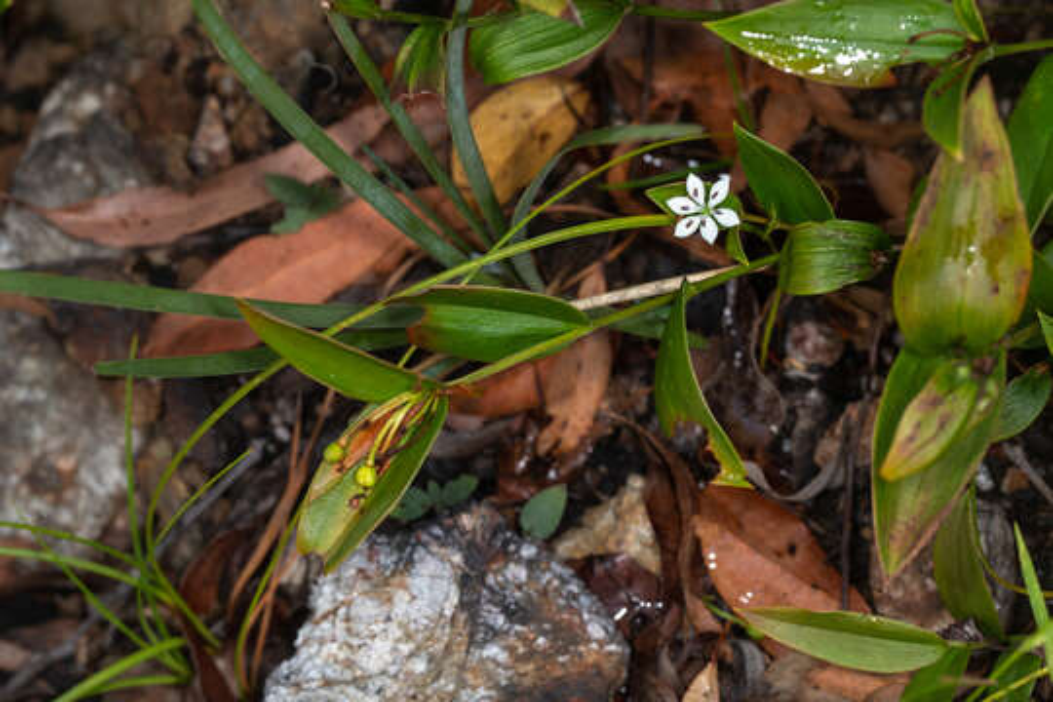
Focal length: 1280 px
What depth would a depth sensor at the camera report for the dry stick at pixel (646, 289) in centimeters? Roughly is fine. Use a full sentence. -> The depth of the dry stick at pixel (646, 289) is 29 centimetres.
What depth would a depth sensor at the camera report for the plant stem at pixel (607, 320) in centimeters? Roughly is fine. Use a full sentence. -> The camera sees the plant stem at pixel (607, 320) at a depth of 28 centimetres.
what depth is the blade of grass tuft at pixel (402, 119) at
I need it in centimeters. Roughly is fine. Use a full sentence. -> In camera coordinates, the blade of grass tuft at pixel (402, 119) has a depth of 30 centimetres.
